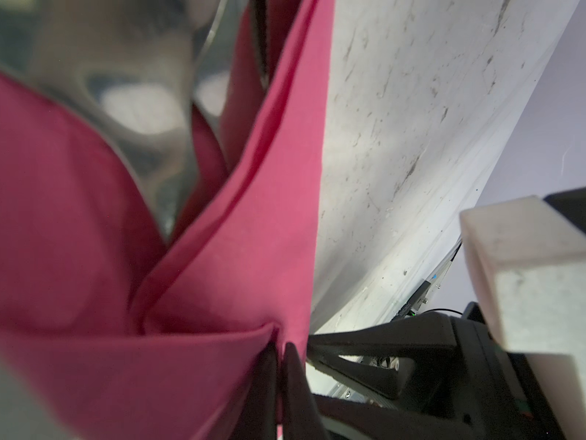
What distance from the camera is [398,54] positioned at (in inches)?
3.79

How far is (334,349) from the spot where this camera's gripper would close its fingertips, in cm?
5.3

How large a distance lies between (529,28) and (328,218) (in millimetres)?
262

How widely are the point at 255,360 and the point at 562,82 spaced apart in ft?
1.978

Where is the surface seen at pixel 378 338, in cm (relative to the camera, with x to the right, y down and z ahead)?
(4.3, 5.7, 13.0)

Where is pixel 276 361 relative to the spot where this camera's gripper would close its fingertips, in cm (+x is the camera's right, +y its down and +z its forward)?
(0.0, -0.5, -1.0)

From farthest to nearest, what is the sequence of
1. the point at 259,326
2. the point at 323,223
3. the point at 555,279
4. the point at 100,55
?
the point at 323,223 → the point at 259,326 → the point at 555,279 → the point at 100,55

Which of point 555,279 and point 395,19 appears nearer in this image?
point 555,279

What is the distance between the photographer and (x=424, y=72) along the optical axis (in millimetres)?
118

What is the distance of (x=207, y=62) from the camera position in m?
0.047

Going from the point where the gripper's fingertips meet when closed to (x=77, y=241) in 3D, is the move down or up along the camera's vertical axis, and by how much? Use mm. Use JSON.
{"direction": "up", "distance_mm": 46}

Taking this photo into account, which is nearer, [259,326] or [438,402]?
[259,326]

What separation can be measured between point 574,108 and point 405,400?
1.765 ft

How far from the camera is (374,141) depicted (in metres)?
0.111

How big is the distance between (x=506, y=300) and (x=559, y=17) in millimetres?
411

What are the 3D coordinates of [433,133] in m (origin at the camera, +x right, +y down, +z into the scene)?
(0.088, -0.051, 0.160)

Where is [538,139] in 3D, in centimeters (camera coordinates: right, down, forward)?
(43.0, -13.2, 45.4)

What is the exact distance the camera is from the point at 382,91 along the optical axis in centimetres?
9.9

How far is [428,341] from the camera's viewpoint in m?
0.121

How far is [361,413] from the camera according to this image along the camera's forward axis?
0.106 meters

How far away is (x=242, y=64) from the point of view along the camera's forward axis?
0.052m

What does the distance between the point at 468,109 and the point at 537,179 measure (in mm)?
423

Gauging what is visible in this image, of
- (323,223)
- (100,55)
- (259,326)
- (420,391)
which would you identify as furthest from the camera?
(420,391)

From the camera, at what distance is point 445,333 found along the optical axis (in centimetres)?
12.2

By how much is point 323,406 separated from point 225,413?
55mm

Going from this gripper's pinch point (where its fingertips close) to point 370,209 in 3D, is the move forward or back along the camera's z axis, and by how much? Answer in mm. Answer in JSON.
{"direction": "forward", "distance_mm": 47}

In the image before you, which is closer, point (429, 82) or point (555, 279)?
point (555, 279)
